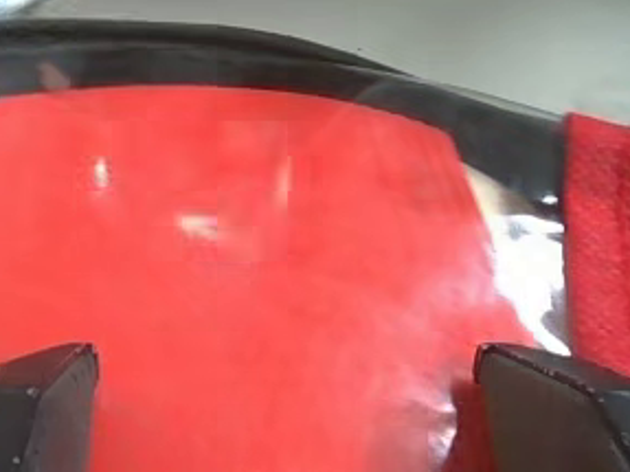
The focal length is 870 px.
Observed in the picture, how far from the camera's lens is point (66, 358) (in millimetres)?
92

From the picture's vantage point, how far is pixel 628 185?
0.13 meters

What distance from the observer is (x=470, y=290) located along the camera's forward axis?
12.5 centimetres

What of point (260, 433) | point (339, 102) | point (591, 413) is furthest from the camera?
point (339, 102)

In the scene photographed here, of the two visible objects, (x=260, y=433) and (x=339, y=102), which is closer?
(x=260, y=433)

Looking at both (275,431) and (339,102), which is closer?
(275,431)

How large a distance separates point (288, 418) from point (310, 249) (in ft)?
0.10

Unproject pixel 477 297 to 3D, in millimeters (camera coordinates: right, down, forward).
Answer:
(22, 9, 124)

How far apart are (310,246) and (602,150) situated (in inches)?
1.77

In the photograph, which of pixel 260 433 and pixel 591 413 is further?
pixel 260 433

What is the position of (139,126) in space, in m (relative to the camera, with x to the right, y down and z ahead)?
(-0.030, -0.018, 0.147)

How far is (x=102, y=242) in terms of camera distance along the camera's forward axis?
0.13m

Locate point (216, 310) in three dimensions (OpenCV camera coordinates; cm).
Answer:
(-1.4, 1.1, 12.0)

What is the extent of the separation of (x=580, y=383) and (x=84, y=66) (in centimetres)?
10.7

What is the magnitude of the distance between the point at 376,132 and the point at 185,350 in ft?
0.17

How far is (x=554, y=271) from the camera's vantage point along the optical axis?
0.13m

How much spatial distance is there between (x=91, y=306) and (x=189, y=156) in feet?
0.11

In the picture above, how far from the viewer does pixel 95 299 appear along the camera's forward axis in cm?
12.1

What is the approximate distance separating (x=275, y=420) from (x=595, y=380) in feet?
0.13

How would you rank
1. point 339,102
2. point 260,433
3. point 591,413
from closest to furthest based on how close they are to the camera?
point 591,413 → point 260,433 → point 339,102

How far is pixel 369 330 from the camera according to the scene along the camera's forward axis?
0.388 feet

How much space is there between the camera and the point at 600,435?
0.254ft

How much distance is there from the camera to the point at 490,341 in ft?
0.39
